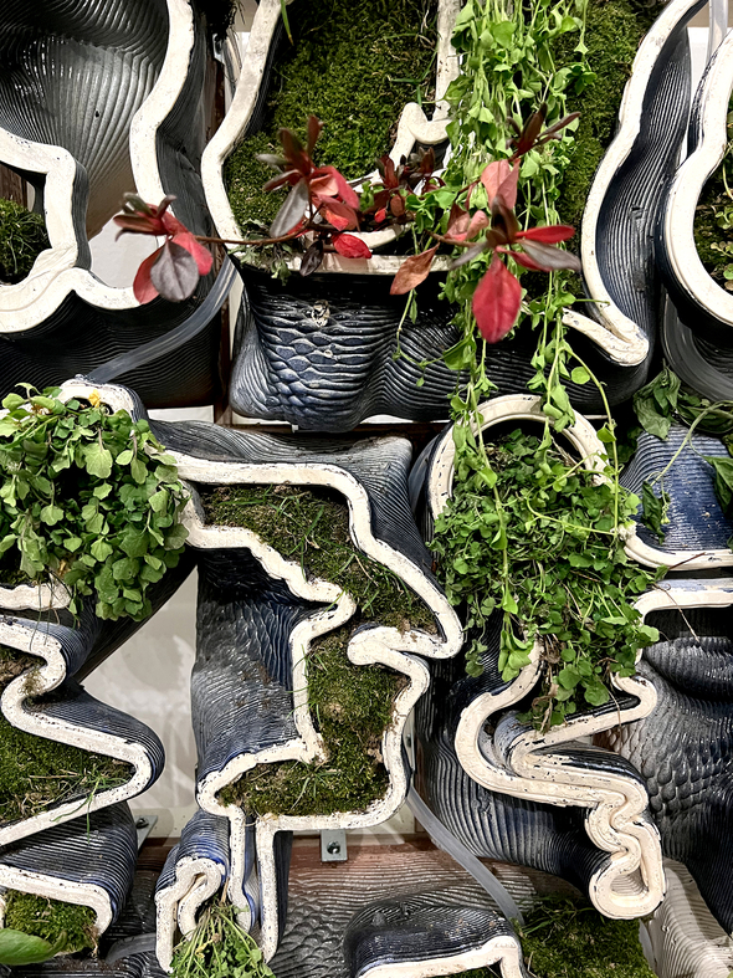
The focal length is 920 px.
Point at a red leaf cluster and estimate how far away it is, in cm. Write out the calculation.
Pixel: (169, 256)
Edges: (134, 194), (185, 298)
Size in pixels = √((185 − 134)² + (298 − 194)²) = 116 px
Real size ≈ 6.6 cm
Distance from the camera = focal length × real size ÷ size in pixels = 920 × 6.6 ÷ 116 = 52.3 cm
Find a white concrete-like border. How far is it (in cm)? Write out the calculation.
Pixel: (532, 748)
Edges: (480, 409), (614, 916)
Size in pixels = √((614 − 480)² + (916 − 409)²) = 524 px
Real size ≈ 39.6 cm
Distance from the camera = focal length × real size ÷ size in pixels = 920 × 39.6 ÷ 524 = 69.5 cm
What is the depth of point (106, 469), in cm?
59.9
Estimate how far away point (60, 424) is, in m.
0.604
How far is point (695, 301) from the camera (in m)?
0.666
